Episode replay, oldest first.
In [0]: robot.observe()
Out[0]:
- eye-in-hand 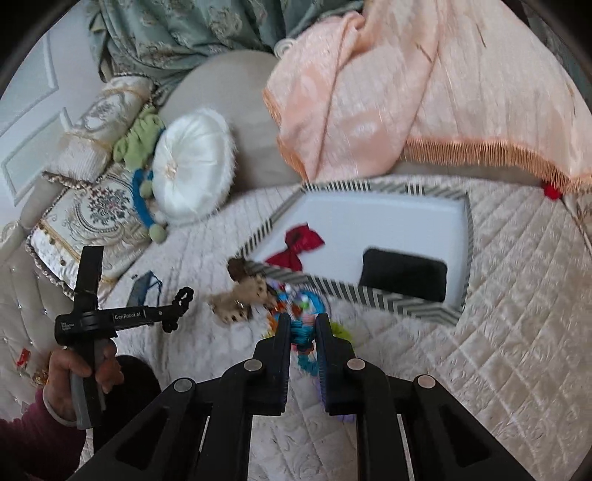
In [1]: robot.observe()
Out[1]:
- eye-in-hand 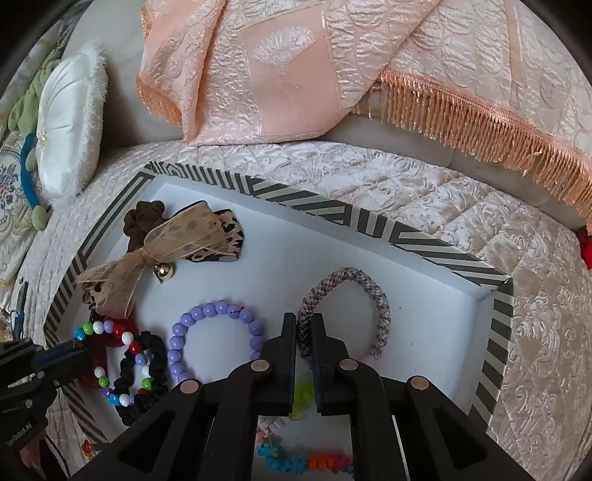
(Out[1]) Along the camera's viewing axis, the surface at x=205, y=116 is 24 cm out.
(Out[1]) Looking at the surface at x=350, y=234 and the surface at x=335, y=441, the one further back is the surface at x=350, y=234.
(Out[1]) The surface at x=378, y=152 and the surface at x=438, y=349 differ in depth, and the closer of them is the surface at x=438, y=349.
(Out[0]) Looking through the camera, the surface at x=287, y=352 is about 9 cm away.
